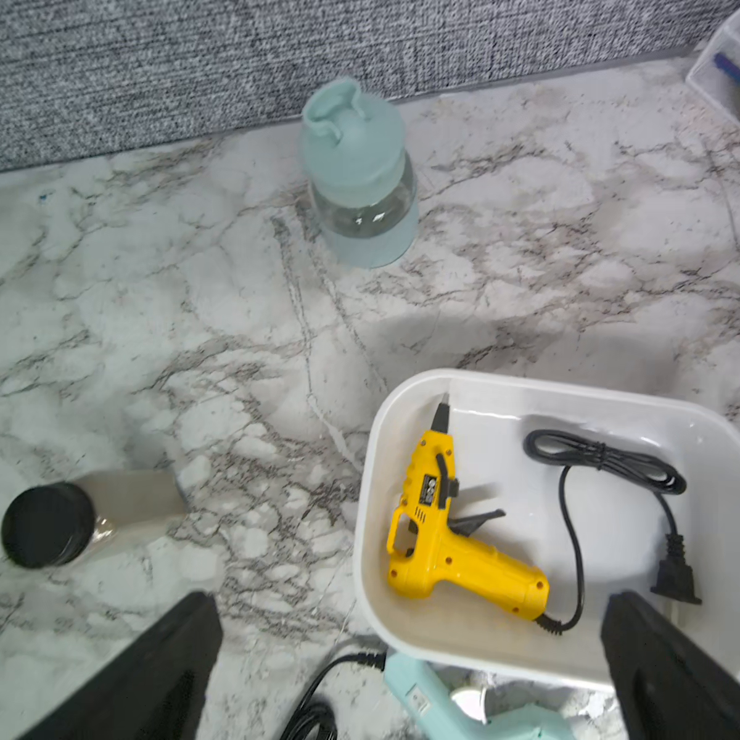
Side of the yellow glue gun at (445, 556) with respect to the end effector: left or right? right
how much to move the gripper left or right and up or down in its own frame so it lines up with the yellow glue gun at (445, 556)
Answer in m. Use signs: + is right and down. (0.029, 0.142)
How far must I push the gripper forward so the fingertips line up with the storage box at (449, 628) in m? 0.111
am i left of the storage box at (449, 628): yes
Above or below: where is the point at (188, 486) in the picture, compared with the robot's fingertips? above
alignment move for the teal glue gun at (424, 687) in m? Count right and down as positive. (0.014, 0.212)
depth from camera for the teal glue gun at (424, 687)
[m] 0.279
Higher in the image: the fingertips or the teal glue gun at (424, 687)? the fingertips
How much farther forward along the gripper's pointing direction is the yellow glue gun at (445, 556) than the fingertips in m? 0.139
